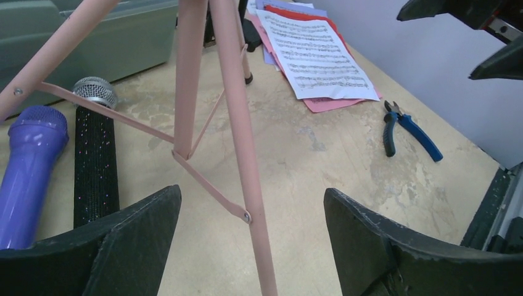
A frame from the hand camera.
Prompt: Would it be wrong to say the pink tripod at (87, 15) is in the right half of the picture?
1: yes
2: no
Response: 1

Prompt: Trimming the image from the top edge downward, which of the glittery black microphone at (97, 200) or the purple microphone at (39, 138) stays visible longer?
1: the glittery black microphone
2: the purple microphone
Response: 1

Prompt: In standard image coordinates, is the x value of the purple microphone at (39, 138) greater than half the image width?
1: yes
2: no
Response: 2

Prompt: For the glittery black microphone at (97, 200) and the pink tripod at (87, 15) to be equally far from the camera by moving only the pink tripod at (87, 15), should the pink tripod at (87, 15) go toward the camera or away from the camera?
1: away from the camera
2: toward the camera
Response: 1

Prompt: After a quarter turn to the right, which edge would the pink tripod at (87, 15) be closer to, the top or bottom?
1: top
2: bottom
Response: 1

Prompt: One statement says the glittery black microphone at (97, 200) is right of the image centre; another says it is left. Which should be accepted, the second or the first?
1: the second
2: the first
Response: 1

